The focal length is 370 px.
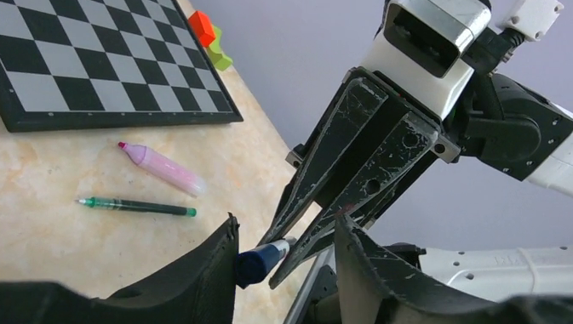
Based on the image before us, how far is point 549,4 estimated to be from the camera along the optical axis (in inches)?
6.66

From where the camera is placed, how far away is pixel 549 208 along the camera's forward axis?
0.619 meters

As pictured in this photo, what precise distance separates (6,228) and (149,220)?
0.378ft

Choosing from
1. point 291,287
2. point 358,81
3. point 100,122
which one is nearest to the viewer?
point 358,81

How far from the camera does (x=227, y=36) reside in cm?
71.7

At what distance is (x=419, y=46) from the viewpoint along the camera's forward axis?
0.194 m

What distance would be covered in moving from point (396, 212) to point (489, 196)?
0.167 metres

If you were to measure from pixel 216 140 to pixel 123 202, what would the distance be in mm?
200

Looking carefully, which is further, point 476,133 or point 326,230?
point 476,133

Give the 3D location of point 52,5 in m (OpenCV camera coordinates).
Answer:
(-0.224, -0.150, 0.356)

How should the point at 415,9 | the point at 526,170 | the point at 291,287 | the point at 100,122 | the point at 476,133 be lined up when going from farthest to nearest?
the point at 291,287
the point at 100,122
the point at 526,170
the point at 476,133
the point at 415,9

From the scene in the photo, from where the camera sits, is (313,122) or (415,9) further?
(313,122)

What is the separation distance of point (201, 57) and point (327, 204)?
1.326 feet

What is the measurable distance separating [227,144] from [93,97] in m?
0.209

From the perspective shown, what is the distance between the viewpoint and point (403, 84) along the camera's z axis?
0.703ft

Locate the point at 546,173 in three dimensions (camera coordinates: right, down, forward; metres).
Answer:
(0.207, 0.009, 0.289)

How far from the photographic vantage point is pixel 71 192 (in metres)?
0.295

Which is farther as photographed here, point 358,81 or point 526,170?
point 526,170

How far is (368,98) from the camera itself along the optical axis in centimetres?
20.5

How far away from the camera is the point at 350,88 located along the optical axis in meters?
0.208

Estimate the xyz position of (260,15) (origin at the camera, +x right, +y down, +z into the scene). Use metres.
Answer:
(-0.049, -0.270, 0.689)

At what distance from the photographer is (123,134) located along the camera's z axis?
37.4cm

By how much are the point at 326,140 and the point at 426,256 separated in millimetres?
257
